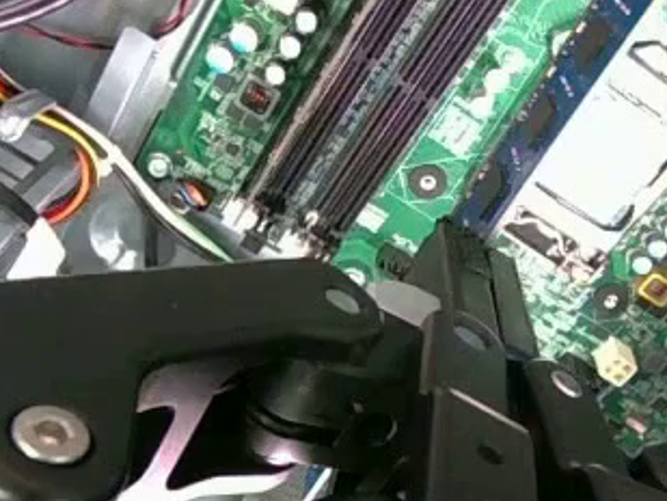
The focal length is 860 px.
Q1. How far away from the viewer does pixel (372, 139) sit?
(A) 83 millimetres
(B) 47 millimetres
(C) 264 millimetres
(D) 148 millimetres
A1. C

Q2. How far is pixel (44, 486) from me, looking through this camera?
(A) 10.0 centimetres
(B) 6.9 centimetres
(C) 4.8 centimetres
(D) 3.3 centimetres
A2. B

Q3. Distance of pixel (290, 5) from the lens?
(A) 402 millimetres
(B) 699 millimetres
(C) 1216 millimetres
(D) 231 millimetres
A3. D

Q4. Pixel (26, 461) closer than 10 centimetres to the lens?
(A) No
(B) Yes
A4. B

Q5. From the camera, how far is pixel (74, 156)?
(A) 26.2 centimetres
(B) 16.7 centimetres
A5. A

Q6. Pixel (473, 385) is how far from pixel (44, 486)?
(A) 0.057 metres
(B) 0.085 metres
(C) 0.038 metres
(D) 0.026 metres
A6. A

